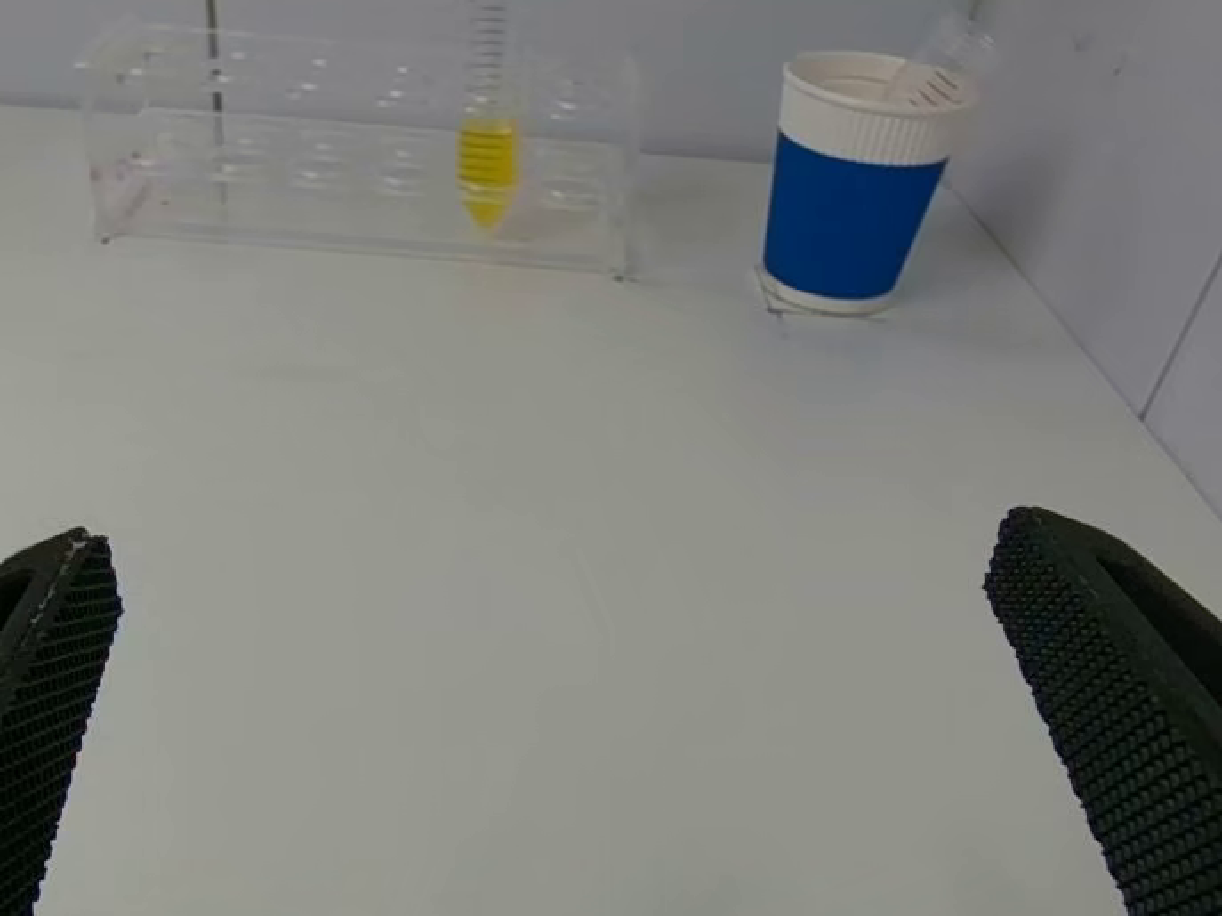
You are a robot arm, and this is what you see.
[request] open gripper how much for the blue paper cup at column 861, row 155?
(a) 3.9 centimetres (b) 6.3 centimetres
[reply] b
